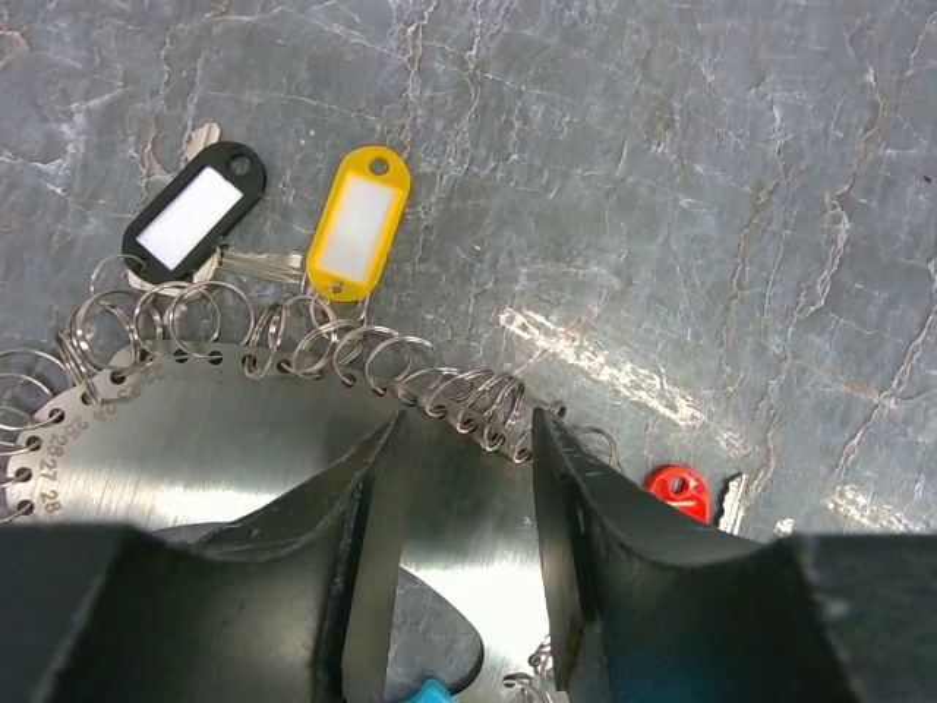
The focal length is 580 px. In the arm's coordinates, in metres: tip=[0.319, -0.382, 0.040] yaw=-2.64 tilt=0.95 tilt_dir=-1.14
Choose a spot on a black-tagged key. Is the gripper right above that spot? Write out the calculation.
Black-tagged key: at (195, 216)
Spot straight below the gripper: (464, 421)
Offset right in the picture ~ -0.078 m
Offset up in the picture ~ 0.060 m
Picture right, in the arm's axes = (cos(yaw), sin(yaw)) = (cos(-2.64), sin(-2.64)) = (-0.877, -0.481)
Picture up, in the arm's axes = (-sin(yaw), cos(yaw)) = (0.481, -0.877)
Move = offset right * picture right + offset up * picture up = -0.078 * (-0.877, -0.481) + 0.060 * (0.481, -0.877) = (0.097, -0.015) m
Goal = tip + move = (0.319, -0.382) + (0.097, -0.015) = (0.416, -0.397) m
Distance to move = sqrt(0.097**2 + (-0.015)**2) = 0.098 m
Lined up (within 0.02 m)? 0.098 >= 0.02, so no
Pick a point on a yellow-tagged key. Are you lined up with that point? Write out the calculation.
Yellow-tagged key: at (356, 224)
Spot straight below the gripper: (464, 421)
Offset right in the picture ~ -0.033 m
Offset up in the picture ~ 0.059 m
Picture right, in the arm's axes = (cos(yaw), sin(yaw)) = (cos(-2.64), sin(-2.64)) = (-0.877, -0.481)
Picture up, in the arm's axes = (-sin(yaw), cos(yaw)) = (0.481, -0.877)
Move = offset right * picture right + offset up * picture up = -0.033 * (-0.877, -0.481) + 0.059 * (0.481, -0.877) = (0.057, -0.036) m
Goal = tip + move = (0.319, -0.382) + (0.057, -0.036) = (0.376, -0.418) m
Distance to move = sqrt(0.057**2 + (-0.036)**2) = 0.067 m
Lined up (within 0.02 m)? 0.067 >= 0.02, so no
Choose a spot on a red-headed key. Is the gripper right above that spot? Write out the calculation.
Red-headed key: at (678, 491)
Spot straight below the gripper: (464, 421)
Offset right in the picture ~ 0.069 m
Offset up in the picture ~ -0.023 m
Picture right, in the arm's axes = (cos(yaw), sin(yaw)) = (cos(-2.64), sin(-2.64)) = (-0.877, -0.481)
Picture up, in the arm's axes = (-sin(yaw), cos(yaw)) = (0.481, -0.877)
Move = offset right * picture right + offset up * picture up = 0.069 * (-0.877, -0.481) + (-0.023) * (0.481, -0.877) = (-0.072, -0.013) m
Goal = tip + move = (0.319, -0.382) + (-0.072, -0.013) = (0.247, -0.395) m
Distance to move = sqrt((-0.072)**2 + (-0.013)**2) = 0.073 m
Lined up (within 0.02 m)? 0.073 >= 0.02, so no
